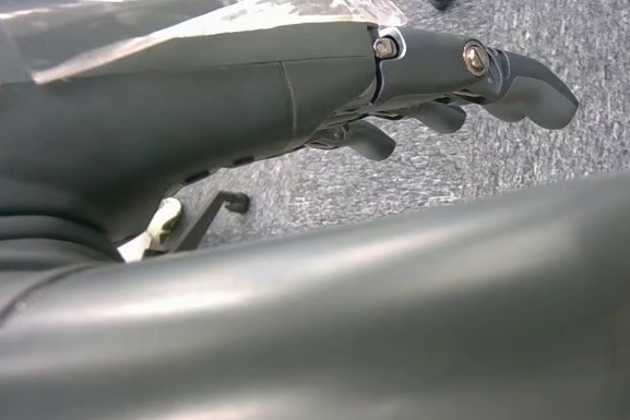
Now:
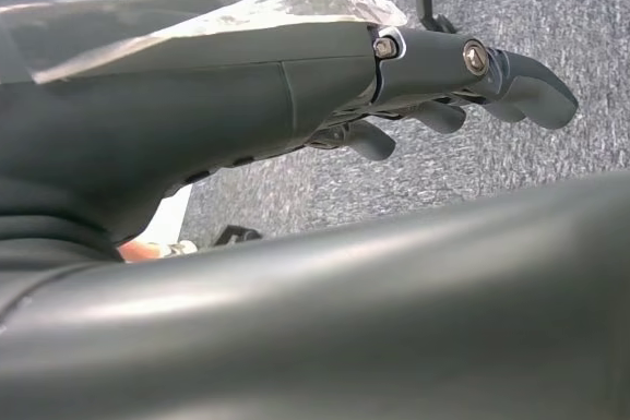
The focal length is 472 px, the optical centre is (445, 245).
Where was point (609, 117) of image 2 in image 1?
[606, 89]
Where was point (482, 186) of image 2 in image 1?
[475, 153]
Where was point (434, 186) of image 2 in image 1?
[427, 151]
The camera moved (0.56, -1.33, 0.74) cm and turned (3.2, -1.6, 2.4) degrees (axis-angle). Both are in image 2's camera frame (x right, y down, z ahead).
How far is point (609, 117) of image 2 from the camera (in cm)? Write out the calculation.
Match in image 1: (606, 89)
Lens distortion: small
Corrected for the turn = (606, 89) rotated by (-3.2, 1.6, -2.4) degrees = (612, 110)
Shift in y = 110 - 117 = -7 px, too small to triangulate
Depth by eye ~ 68.8 cm
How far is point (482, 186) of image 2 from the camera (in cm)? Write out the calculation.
Match in image 1: (475, 153)
Lens distortion: small
Corrected for the turn = (475, 153) rotated by (-3.2, 1.6, -2.4) degrees = (485, 178)
Shift in y = 178 - 186 = -8 px, too small to triangulate
Depth by eye ~ 78.3 cm
